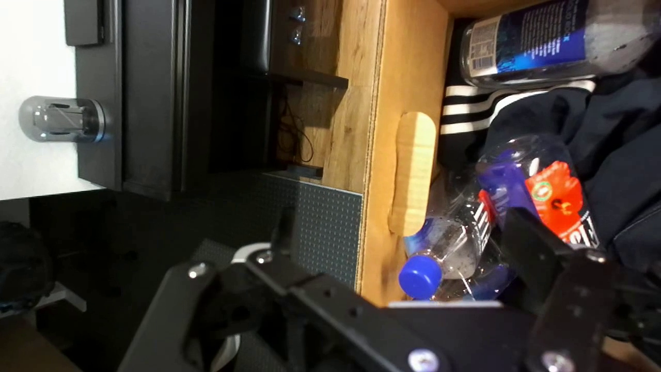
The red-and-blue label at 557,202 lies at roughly 12 inches from the camera.
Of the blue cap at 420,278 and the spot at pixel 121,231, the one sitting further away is the spot at pixel 121,231.
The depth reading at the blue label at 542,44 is 11 inches.
